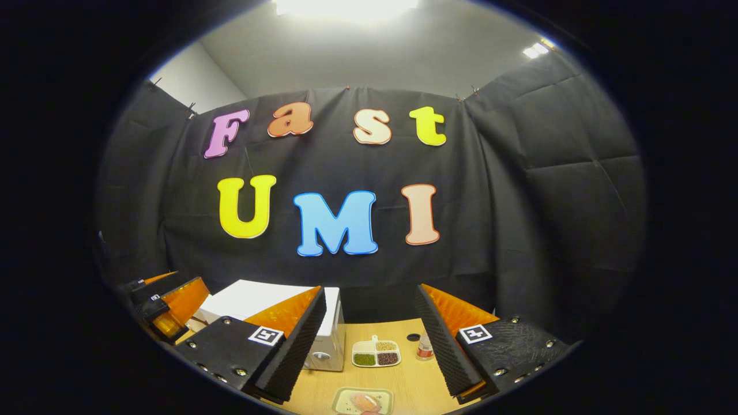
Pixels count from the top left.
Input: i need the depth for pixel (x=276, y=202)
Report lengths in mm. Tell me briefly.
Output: Seen from the camera, pixel (x=276, y=202) lies at a depth of 710 mm.
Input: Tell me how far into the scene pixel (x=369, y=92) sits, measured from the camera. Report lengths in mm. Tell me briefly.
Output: From the viewpoint of this photo, pixel (x=369, y=92) is 845 mm away.
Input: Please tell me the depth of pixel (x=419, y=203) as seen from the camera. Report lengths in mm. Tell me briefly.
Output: The camera sees pixel (x=419, y=203) at a depth of 784 mm.
